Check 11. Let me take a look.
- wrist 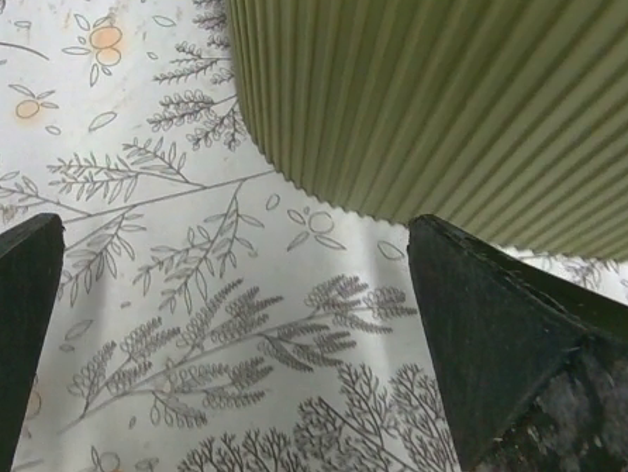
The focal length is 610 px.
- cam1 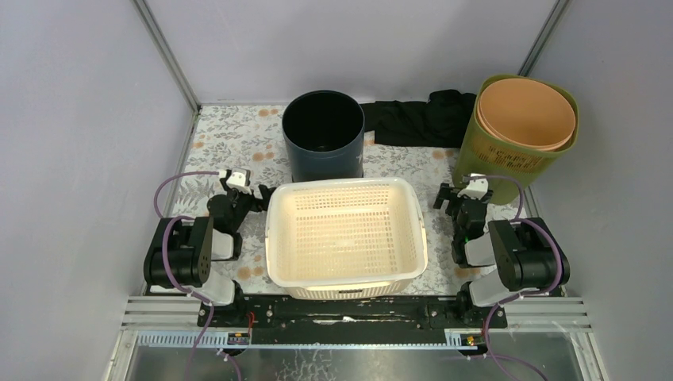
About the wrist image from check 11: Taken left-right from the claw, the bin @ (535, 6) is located 2.2 inches to the right.
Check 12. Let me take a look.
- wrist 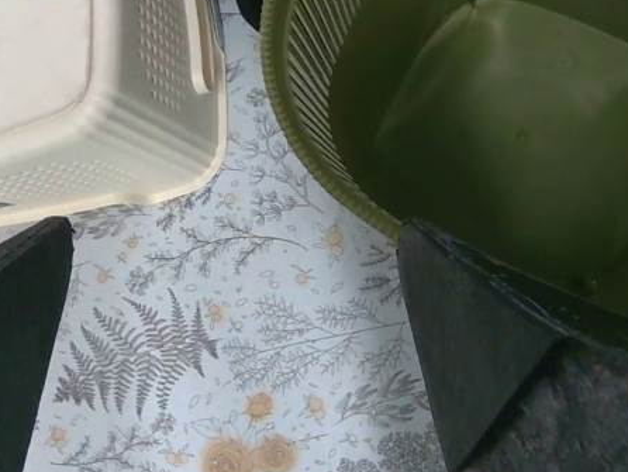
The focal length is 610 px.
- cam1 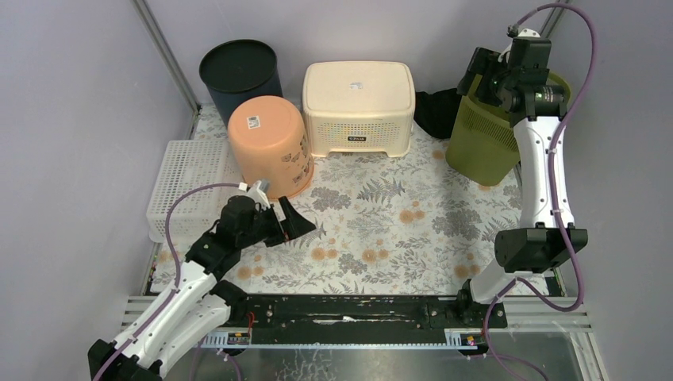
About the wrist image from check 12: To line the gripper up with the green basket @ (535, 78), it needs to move 9.2 inches to the right.
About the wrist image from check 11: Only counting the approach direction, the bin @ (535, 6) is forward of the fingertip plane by 0.4 inches.
